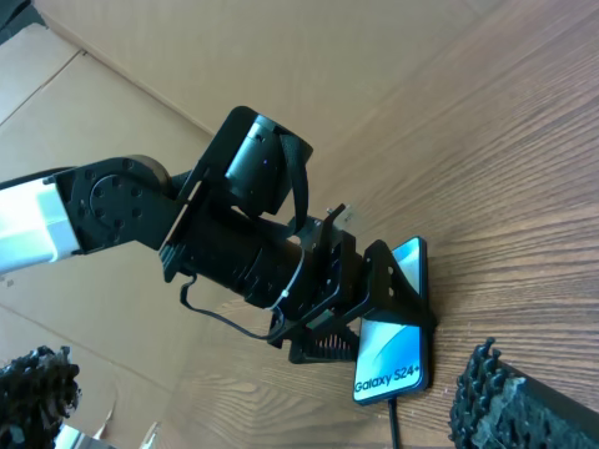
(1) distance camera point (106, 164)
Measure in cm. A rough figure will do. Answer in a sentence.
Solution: From the viewpoint of this photo, point (106, 164) is 25 centimetres away.
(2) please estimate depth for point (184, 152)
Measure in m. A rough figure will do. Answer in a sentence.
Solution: From the viewpoint of this photo, point (184, 152) is 1.15 metres away.
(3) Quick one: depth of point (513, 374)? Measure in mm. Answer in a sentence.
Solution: Looking through the camera, point (513, 374) is about 81 millimetres away.
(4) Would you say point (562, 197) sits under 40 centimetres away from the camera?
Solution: Yes.
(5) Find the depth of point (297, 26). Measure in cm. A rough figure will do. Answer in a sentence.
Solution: Point (297, 26) lies at roughly 71 centimetres from the camera.
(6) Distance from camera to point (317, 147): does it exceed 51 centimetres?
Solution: Yes.
